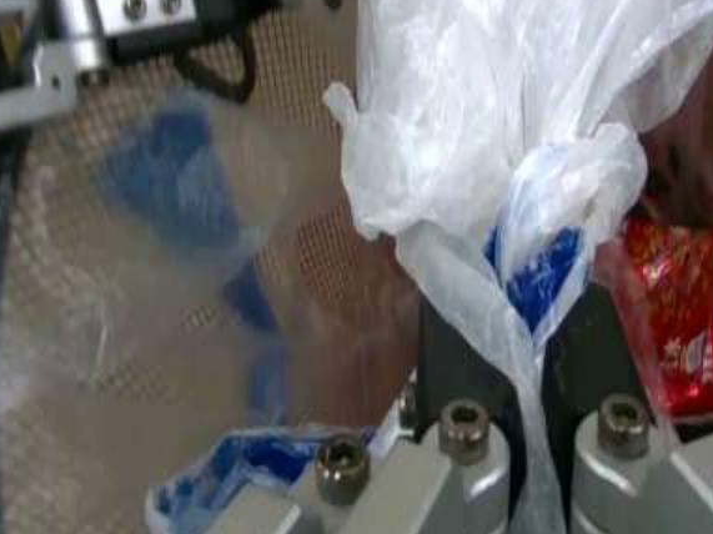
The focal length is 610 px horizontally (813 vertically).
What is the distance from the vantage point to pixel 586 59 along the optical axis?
108 mm

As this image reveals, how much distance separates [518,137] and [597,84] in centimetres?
1.8

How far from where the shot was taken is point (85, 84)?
0.173 metres

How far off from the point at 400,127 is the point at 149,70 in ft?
0.353

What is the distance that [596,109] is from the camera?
108 mm

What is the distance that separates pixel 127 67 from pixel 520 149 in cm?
12.5

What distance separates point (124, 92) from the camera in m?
0.188

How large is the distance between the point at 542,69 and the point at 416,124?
0.024 m

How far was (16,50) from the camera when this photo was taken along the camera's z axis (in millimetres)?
159

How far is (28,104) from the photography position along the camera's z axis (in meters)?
0.157

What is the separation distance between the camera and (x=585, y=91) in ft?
0.352

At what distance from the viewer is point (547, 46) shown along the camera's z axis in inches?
4.25

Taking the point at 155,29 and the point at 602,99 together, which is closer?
the point at 602,99

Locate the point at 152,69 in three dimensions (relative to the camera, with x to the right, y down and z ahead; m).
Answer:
(-0.059, -0.044, 0.193)

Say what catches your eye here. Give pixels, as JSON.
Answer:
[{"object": "crushed red can", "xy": [693, 313]}]

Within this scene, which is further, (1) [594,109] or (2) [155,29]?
(2) [155,29]

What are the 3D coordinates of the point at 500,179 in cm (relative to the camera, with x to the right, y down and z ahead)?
(2.6, -1.2, 10.7)
